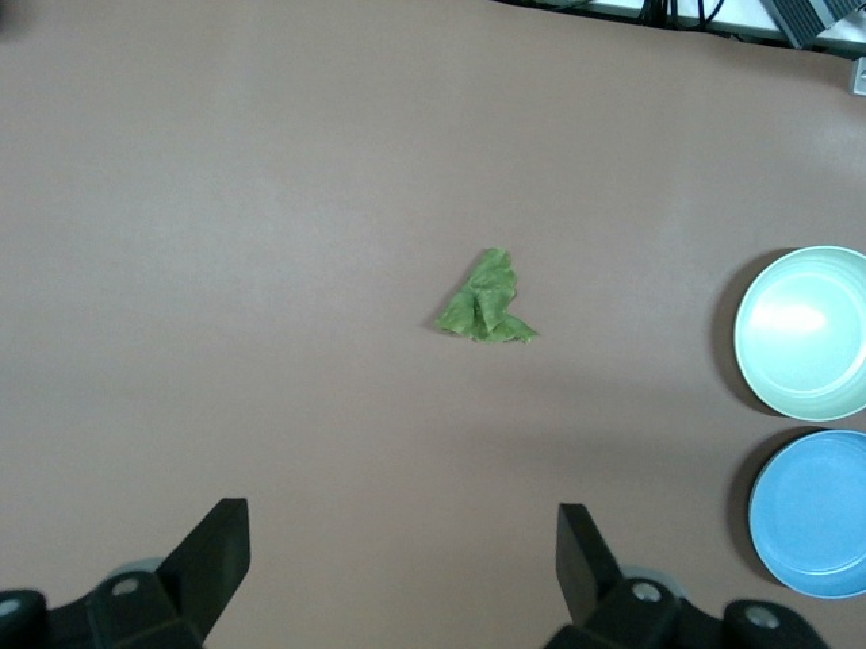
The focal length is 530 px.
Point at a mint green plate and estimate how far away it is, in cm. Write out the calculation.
Pixel: (801, 317)
Endpoints: (799, 250), (799, 418)
Span in the image = 418 - 250 = 168 px
Physical span ~ 19.0 cm
Depth = focal length * physical span / span in the image = 530 * 19.0 / 168 = 59.9 cm
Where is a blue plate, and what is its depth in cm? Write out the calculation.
Pixel: (807, 507)
Endpoints: (807, 436), (807, 594)
Span in the image = 594 - 436 = 158 px
Physical span ~ 18.4 cm
Depth = focal length * physical span / span in the image = 530 * 18.4 / 158 = 61.7 cm
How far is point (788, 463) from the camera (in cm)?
60.1
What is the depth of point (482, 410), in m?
0.602
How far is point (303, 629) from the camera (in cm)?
60.8
